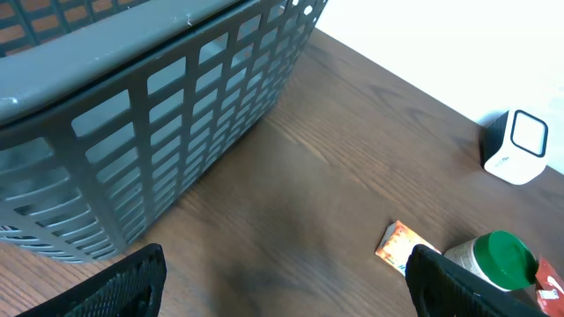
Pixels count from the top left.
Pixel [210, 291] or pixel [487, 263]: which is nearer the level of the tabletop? Pixel [210, 291].
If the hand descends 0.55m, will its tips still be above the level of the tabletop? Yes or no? No.
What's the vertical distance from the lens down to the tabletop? 0.338m.
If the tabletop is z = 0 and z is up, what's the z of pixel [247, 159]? 0.000m.
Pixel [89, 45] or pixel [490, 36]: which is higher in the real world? Pixel [89, 45].
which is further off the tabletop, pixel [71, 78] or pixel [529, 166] Pixel [71, 78].
